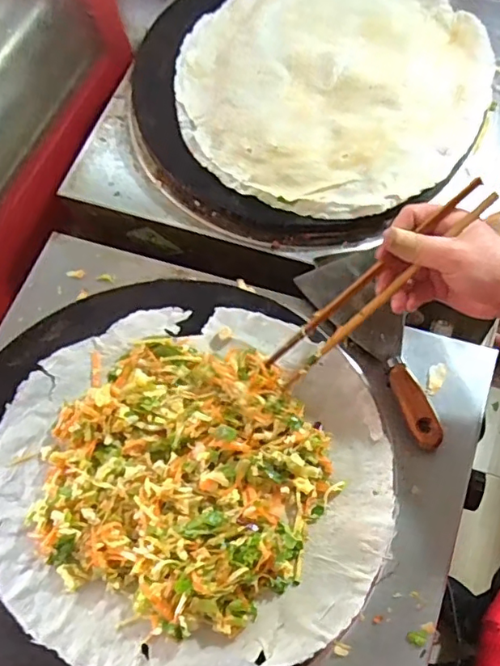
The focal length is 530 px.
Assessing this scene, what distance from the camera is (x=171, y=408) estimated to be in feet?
1.571

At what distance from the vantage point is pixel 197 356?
1.686ft

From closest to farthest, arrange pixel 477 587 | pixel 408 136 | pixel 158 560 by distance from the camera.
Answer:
pixel 158 560 < pixel 408 136 < pixel 477 587

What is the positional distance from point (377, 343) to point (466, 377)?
0.313ft

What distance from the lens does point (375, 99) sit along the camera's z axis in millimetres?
598

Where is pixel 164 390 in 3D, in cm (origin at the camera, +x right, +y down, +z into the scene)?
(-7.4, 5.7, 49.2)

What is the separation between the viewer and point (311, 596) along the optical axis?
1.309 feet

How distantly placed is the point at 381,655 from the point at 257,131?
522 mm

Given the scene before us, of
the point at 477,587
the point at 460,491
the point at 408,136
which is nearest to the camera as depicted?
the point at 460,491

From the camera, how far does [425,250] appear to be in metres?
0.418

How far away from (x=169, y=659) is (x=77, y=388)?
0.835 feet

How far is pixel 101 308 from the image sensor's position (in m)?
0.561

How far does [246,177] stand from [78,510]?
14.21 inches

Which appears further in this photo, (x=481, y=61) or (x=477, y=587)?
(x=477, y=587)

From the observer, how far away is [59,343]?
54.8cm

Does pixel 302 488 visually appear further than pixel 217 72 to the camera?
No

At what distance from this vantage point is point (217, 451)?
1.474ft

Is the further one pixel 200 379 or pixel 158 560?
pixel 200 379

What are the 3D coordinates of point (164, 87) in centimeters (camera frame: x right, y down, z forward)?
(-8.4, -25.3, 66.0)

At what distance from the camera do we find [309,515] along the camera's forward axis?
43.2 centimetres

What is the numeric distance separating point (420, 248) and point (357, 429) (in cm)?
16.1

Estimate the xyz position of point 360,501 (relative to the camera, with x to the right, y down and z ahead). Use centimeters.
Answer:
(9.3, 14.5, 42.8)
